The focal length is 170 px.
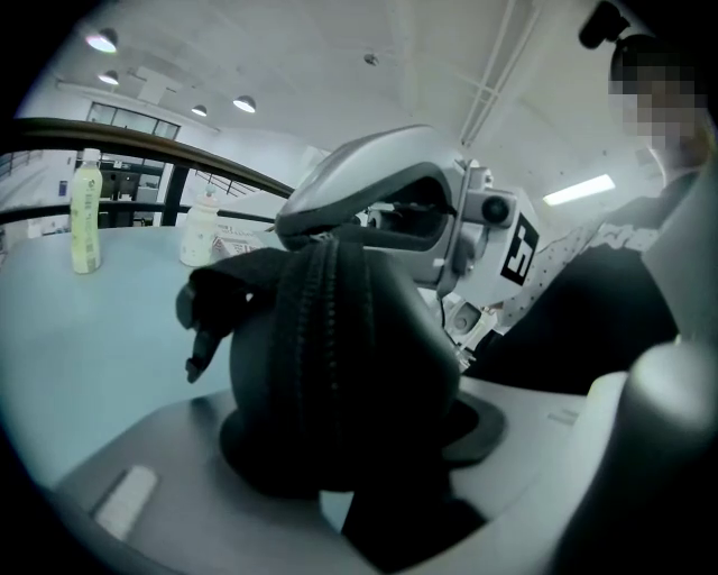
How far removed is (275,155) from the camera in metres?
3.559

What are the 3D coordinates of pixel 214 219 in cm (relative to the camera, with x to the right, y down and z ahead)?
(-35.9, -16.3, 31.1)

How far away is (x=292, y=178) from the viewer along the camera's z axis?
12.251 ft

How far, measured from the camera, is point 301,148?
3408 mm

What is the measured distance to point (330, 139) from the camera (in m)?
3.024

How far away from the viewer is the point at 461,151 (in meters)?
2.531

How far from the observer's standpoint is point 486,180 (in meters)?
0.086

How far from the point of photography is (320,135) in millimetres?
3018

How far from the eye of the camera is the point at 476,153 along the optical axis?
2447 mm

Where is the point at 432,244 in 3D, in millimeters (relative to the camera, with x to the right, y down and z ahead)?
(46, -29, 107)

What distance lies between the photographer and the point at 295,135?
3.198 m

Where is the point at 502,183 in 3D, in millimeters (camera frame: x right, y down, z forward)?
(2780, -2093, 2514)
